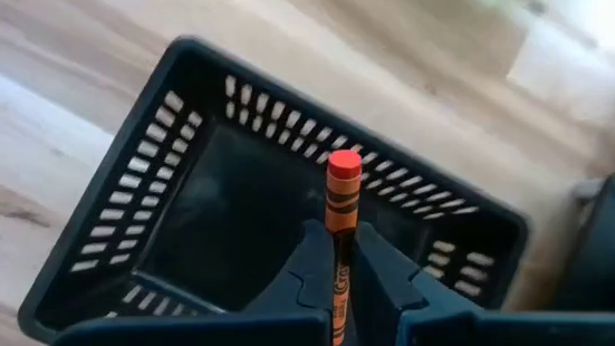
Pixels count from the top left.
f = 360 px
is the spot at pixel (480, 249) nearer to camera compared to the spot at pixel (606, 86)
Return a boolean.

true

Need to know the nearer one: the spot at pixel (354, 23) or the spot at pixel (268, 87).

The spot at pixel (268, 87), by the look of it.

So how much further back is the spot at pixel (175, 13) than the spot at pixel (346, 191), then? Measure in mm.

About 90 millimetres.

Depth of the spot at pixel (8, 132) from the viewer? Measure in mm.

168 millimetres or so.

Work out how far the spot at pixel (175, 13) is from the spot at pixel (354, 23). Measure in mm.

The distance is about 91 millimetres.

